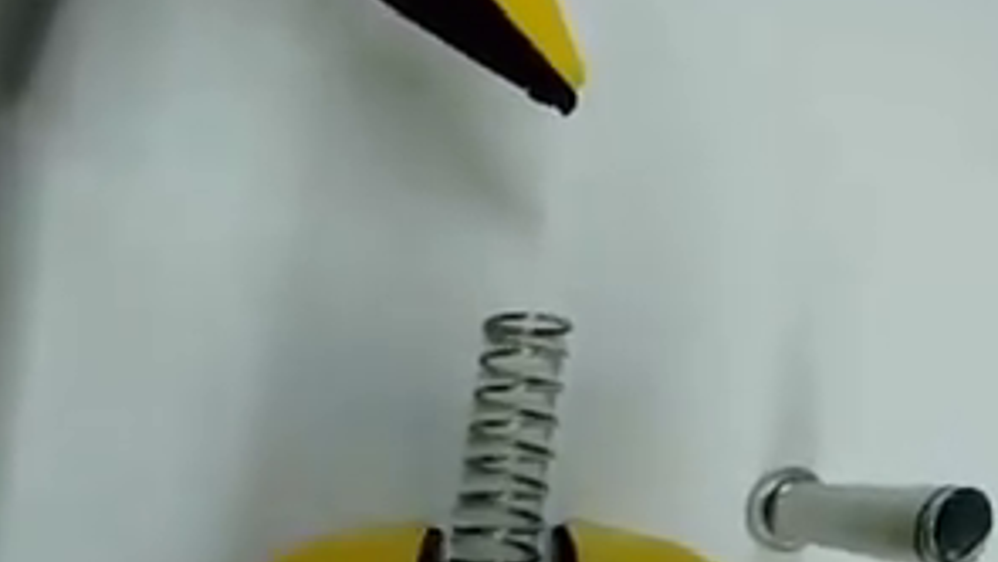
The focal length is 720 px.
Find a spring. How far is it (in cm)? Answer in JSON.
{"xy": [512, 438], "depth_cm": 12.3}
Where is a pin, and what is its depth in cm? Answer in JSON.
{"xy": [874, 516], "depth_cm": 8.4}
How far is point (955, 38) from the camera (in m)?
0.157
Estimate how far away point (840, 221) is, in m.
0.140
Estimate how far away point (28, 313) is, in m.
0.134
